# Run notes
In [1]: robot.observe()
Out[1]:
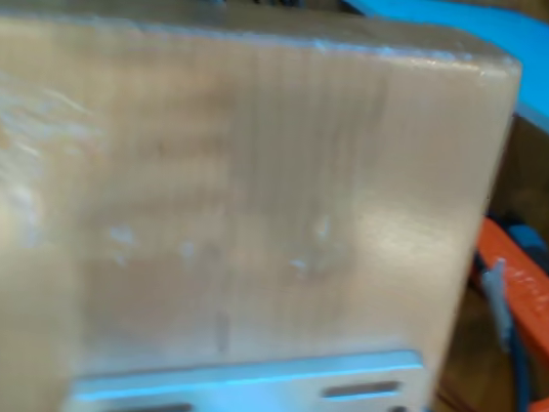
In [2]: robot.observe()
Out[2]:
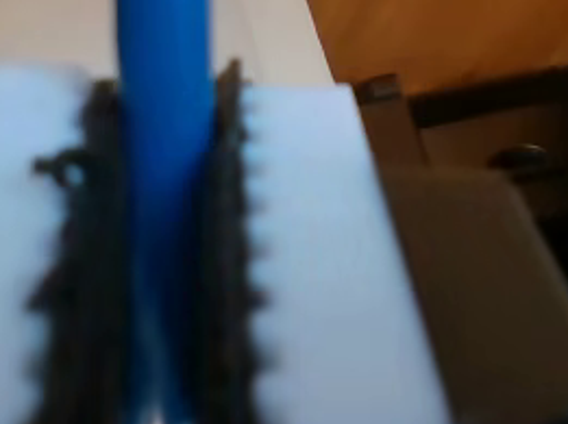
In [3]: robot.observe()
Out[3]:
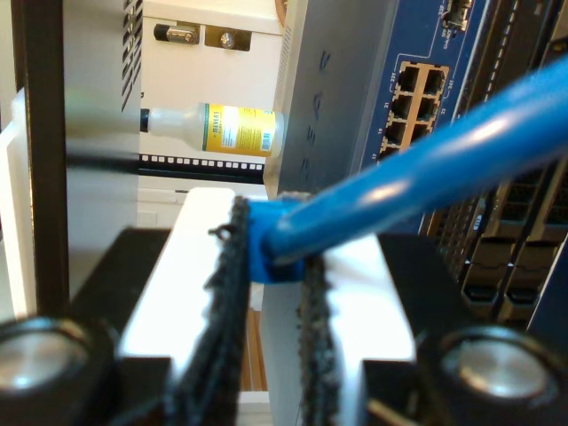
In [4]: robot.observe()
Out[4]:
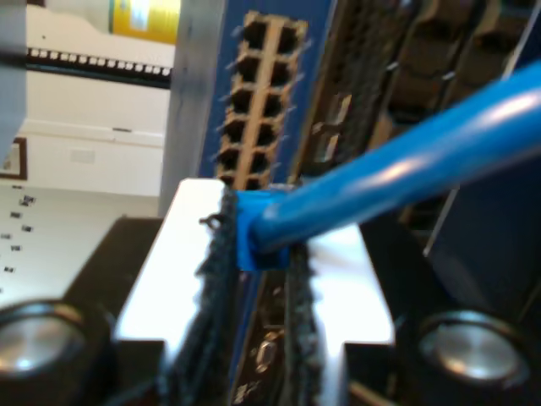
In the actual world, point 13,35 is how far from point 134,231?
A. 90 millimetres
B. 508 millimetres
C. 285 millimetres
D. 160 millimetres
B.
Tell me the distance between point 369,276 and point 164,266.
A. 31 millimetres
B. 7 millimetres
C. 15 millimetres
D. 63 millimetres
A.
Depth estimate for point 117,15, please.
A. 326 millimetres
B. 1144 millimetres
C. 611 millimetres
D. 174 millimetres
C.
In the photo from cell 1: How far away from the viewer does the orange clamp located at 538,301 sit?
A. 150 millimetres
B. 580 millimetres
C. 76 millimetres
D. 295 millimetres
D.
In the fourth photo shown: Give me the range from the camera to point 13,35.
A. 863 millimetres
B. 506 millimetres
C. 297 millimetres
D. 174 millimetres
B.
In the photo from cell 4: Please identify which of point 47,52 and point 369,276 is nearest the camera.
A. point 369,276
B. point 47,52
A.
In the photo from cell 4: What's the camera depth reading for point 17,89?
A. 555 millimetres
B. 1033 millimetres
A.
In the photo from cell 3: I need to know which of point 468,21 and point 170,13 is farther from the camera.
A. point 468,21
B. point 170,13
B.
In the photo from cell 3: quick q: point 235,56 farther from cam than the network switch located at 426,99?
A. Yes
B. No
A.
